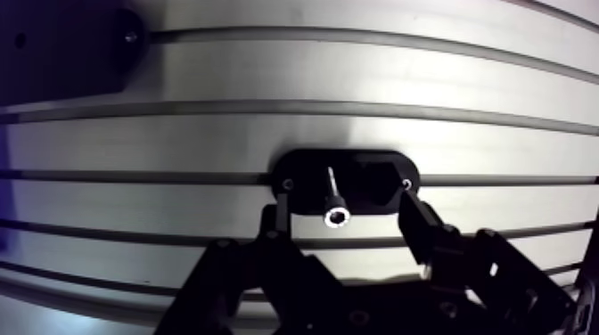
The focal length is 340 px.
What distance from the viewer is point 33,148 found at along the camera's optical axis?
0.751 ft

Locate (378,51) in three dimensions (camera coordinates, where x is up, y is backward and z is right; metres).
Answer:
(0.081, -0.215, 0.062)

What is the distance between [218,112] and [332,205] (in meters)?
0.10

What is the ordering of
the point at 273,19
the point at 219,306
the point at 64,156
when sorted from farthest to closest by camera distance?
the point at 64,156, the point at 273,19, the point at 219,306

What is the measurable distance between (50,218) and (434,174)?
12.63 inches

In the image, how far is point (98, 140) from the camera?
0.23 m

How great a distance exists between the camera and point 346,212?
7.36 inches

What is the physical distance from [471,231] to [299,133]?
0.538 feet

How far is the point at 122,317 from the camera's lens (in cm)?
26.1

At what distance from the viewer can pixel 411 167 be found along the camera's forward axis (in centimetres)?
22.7

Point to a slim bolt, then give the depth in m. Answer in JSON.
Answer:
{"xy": [332, 196], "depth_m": 0.195}

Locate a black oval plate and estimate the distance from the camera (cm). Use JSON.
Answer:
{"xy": [365, 178], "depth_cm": 21.9}

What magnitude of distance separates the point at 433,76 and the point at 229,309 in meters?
0.20

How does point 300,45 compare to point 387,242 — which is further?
point 387,242

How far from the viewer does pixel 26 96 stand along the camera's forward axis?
0.15 m

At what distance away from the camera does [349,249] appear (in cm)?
25.3

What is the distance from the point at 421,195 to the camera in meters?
0.24

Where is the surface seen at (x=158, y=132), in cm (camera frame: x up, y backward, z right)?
(2.7, -22.8, -9.0)

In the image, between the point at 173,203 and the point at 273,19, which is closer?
the point at 273,19
